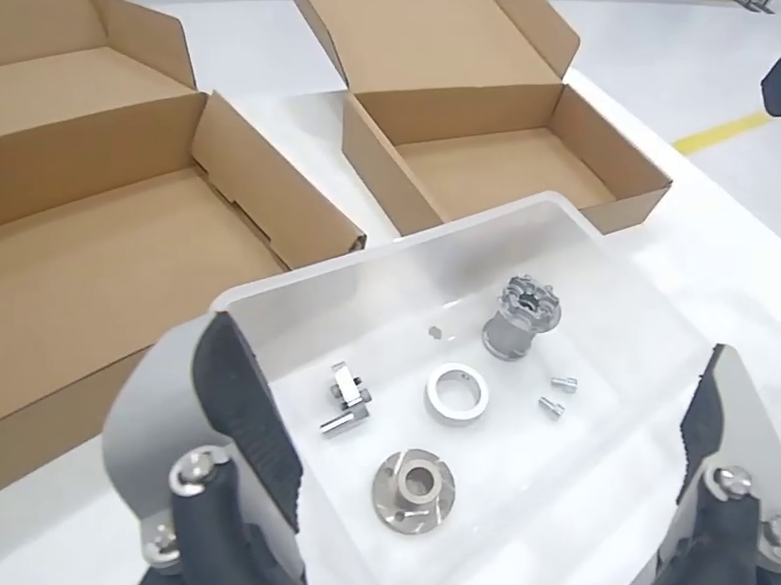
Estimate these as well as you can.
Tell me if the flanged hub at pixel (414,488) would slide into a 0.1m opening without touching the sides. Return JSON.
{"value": true}
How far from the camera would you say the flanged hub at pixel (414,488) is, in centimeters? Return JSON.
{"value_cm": 33.1}
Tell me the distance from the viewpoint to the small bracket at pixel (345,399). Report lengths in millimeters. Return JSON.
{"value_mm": 340}
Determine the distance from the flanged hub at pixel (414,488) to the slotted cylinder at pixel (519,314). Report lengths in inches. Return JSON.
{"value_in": 6.2}
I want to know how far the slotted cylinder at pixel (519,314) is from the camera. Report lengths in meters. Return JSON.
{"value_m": 0.389}
